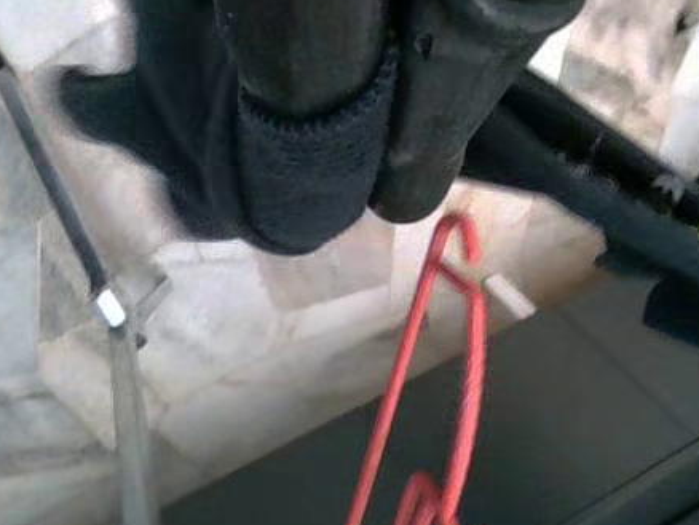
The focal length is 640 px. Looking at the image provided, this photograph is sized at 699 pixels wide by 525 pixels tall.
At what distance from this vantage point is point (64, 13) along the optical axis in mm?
735

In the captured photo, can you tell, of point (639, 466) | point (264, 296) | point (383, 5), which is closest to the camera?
point (383, 5)

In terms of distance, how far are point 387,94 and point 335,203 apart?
0.019 m

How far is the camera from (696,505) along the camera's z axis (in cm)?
87.4

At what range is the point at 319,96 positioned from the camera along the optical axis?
64 millimetres

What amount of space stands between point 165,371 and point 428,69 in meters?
1.060

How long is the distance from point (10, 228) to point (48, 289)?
0.353ft

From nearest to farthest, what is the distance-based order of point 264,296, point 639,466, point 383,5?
point 383,5
point 639,466
point 264,296

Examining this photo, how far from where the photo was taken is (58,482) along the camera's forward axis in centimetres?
109.7

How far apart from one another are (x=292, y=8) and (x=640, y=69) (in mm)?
1239

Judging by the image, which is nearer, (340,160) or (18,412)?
(340,160)

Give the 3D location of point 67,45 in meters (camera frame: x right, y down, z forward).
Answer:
(-0.337, -0.260, 0.754)

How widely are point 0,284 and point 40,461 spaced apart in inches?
13.87

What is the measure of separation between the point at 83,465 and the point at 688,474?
0.929 metres

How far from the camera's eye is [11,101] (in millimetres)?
696

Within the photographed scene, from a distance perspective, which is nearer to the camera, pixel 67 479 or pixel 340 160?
pixel 340 160

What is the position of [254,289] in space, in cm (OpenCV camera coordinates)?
(-15.6, 4.3, 104.5)

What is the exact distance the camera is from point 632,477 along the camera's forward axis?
78.0cm

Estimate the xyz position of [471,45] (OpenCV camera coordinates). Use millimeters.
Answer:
(12, -21, 62)

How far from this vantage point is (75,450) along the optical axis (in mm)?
1075

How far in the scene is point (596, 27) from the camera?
41.27 inches

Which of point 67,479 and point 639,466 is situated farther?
point 67,479

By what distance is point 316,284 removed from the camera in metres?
1.092
